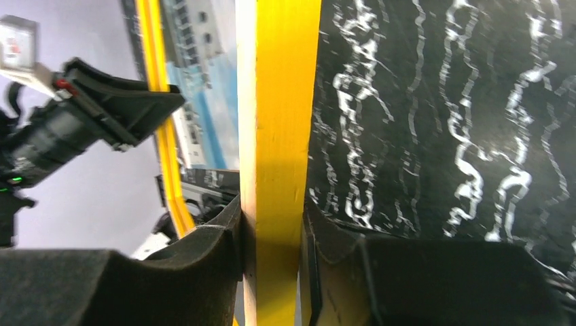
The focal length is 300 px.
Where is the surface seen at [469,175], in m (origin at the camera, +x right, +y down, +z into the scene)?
(0.197, 0.010, 0.320)

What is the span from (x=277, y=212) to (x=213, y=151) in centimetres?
52.4

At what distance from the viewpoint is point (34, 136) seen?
312mm

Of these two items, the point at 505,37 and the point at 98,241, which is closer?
the point at 505,37

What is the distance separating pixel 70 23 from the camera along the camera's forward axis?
626mm

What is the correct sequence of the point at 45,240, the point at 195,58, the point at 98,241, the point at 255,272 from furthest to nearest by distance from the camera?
the point at 98,241
the point at 45,240
the point at 195,58
the point at 255,272

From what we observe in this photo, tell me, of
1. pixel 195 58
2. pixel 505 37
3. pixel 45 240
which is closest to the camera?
pixel 505 37

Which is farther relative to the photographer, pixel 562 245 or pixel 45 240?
pixel 45 240

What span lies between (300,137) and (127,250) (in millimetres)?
837

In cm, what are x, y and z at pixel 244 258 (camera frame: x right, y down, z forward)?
(-1.7, 3.6, 11.6)

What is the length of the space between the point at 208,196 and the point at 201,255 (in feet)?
2.07

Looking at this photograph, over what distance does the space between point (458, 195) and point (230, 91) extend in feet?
1.26

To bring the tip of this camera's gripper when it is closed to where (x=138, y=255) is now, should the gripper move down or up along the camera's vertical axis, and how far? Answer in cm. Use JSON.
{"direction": "down", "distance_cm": 13.7}

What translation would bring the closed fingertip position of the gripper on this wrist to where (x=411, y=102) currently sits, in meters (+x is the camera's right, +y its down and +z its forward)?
(0.148, -0.090, 0.187)

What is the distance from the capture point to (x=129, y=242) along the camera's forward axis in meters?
0.78

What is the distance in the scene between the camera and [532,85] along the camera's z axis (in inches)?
10.41

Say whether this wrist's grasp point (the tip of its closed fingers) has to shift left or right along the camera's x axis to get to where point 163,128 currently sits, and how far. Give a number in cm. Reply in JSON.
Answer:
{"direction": "left", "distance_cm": 15.7}

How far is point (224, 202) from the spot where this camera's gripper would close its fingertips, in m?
0.52

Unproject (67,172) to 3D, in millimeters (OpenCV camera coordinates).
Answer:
(-495, 15, 652)

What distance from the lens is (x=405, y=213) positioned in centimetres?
38.1

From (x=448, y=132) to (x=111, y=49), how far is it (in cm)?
74.0

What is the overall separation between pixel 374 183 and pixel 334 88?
0.454 feet

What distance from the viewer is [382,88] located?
35.2 cm

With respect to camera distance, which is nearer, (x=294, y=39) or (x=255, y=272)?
(x=294, y=39)

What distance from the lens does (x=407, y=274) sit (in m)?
0.03

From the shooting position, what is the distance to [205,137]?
607 millimetres

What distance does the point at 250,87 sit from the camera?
88mm
